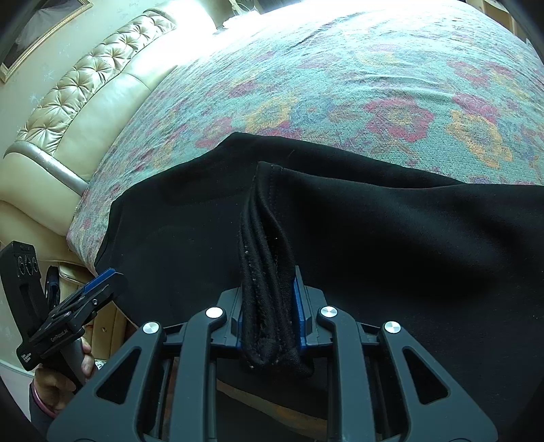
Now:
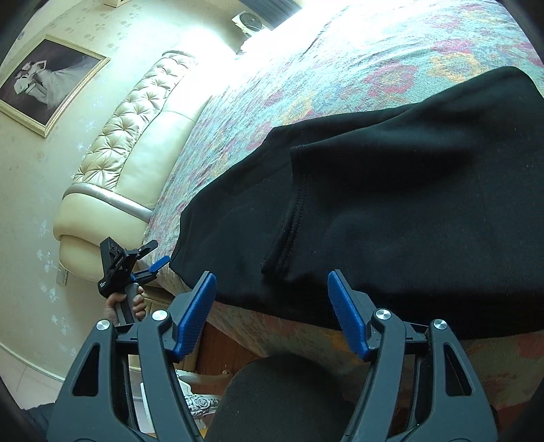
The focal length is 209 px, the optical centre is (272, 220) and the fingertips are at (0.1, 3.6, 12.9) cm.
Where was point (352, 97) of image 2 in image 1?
[345, 122]
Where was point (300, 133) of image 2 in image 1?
[267, 152]
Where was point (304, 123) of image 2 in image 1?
[277, 140]
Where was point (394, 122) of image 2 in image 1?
[413, 197]
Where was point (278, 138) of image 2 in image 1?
[238, 148]
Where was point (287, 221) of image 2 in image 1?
[234, 276]
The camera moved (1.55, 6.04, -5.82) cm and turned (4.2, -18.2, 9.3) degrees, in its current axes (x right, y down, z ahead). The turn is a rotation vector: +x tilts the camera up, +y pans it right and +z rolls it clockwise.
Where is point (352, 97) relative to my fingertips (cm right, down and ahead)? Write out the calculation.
In image 1: (345, 122)
Lens distortion: too large to triangulate
Depth ≈ 24.5 cm
Right of the camera ≈ 11.4 cm
Down from the camera ≈ -17.6 cm
From the fingertips = (right, down, depth) - fingertips = (11.4, -17.6, 24.5) - (0.1, 3.6, 12.9) = (11.3, -21.2, 11.6) cm
Between the fingers? no
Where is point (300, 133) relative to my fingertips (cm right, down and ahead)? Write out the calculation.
In image 1: (267, 152)
Lens distortion: too large to triangulate
Depth ≈ 26.0 cm
Right of the camera ≈ 3.7 cm
Down from the camera ≈ -11.6 cm
From the fingertips = (right, down, depth) - fingertips = (3.7, -11.6, 26.0) - (0.1, 3.6, 12.9) = (3.6, -15.2, 13.1) cm
Between the fingers? no
